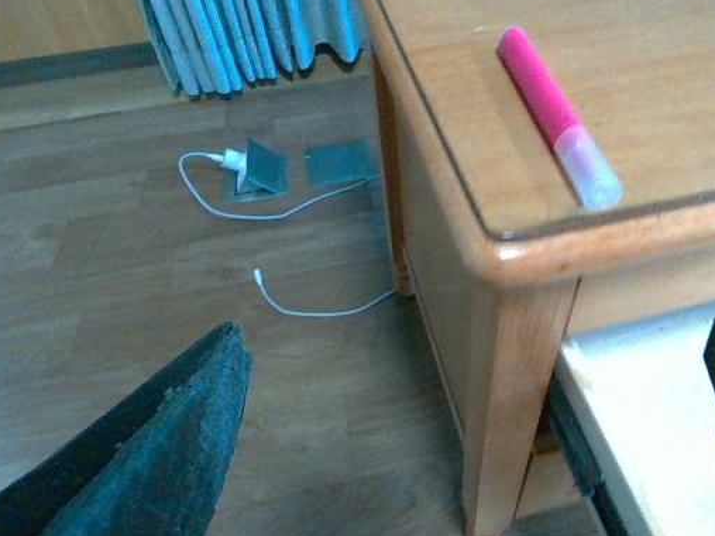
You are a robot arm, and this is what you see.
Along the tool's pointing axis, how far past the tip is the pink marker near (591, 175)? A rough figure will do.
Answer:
0.13 m.
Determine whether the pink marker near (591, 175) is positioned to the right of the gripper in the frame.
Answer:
Yes.
